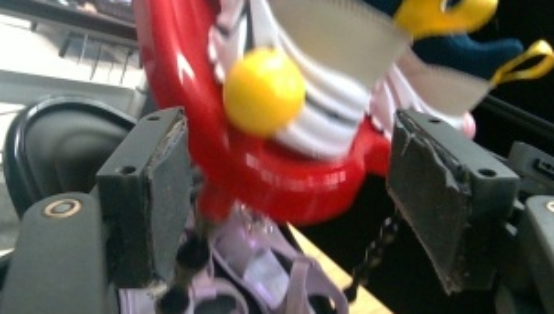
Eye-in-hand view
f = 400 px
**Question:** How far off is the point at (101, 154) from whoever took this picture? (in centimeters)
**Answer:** 34.6 centimeters

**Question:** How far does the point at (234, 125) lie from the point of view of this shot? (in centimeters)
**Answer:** 15.3 centimeters

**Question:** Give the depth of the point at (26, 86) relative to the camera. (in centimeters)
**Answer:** 156.8 centimeters

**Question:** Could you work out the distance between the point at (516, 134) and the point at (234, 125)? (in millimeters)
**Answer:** 1245 millimeters

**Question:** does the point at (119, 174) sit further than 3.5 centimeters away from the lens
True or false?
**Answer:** true

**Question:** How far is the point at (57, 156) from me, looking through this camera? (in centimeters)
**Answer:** 32.0 centimeters

